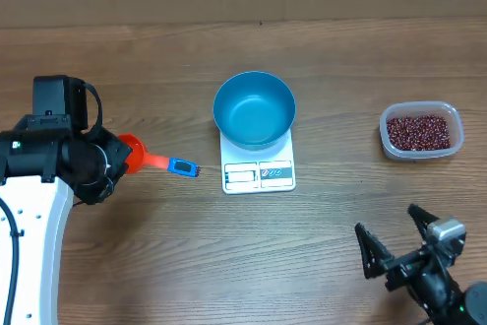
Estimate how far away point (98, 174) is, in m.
0.603
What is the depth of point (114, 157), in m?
0.640
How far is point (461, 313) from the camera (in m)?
0.549
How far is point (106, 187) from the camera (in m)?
0.645
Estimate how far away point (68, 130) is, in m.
0.488
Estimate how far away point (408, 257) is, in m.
0.634
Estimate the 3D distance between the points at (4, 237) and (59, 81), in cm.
19.5
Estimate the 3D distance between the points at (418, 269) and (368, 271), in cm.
7.3
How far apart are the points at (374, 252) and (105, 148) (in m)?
0.412
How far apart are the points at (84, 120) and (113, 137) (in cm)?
8.5
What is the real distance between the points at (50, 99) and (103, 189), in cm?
16.1
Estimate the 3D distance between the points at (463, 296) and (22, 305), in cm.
48.8
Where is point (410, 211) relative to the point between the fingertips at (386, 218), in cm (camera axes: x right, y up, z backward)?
4.4, 1.0, -1.5
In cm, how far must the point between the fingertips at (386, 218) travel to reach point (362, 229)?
5.3
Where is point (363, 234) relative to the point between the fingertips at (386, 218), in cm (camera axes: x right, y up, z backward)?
-4.3, -2.3, 2.9
